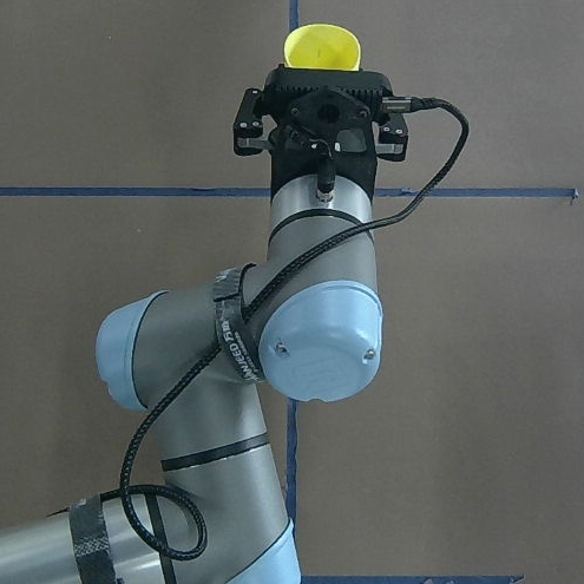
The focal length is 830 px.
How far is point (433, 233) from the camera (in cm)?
88.5
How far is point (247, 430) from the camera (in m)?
0.545
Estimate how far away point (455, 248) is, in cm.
87.9
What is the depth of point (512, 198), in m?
0.897
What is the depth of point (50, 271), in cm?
86.2
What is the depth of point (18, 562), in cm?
50.0
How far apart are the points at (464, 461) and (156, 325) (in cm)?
38.1
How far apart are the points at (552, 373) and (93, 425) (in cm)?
45.8
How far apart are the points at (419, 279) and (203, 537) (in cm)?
42.2
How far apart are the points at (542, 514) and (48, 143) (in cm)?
64.9
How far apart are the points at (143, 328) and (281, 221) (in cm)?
11.8
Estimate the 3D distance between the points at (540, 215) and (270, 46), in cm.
36.8
